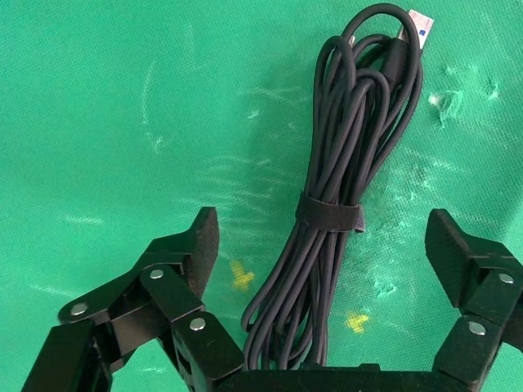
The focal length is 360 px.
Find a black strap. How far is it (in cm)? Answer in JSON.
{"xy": [332, 218], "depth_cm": 15.1}
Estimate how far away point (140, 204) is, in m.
0.178
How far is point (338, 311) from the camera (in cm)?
18.7
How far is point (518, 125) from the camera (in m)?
0.171
